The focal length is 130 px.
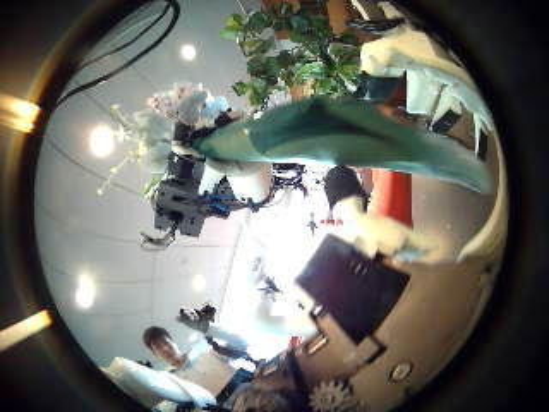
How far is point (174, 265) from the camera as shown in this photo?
1770 millimetres

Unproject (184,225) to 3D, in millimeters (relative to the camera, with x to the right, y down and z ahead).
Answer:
(-113, 30, 149)

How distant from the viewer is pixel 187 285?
2050 millimetres

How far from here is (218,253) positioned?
296.3cm

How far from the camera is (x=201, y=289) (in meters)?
2.426

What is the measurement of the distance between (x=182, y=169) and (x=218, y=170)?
0.081 metres

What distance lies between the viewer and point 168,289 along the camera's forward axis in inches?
63.83

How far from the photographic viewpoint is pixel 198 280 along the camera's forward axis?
2335 mm

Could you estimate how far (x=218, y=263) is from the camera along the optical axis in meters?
2.997

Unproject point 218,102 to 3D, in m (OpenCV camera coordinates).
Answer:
(-0.079, -0.152, 0.156)

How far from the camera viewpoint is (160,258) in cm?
152.1

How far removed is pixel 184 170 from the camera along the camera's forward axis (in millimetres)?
162

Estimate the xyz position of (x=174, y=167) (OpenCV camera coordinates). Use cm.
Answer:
(-13.8, -5.1, 15.5)
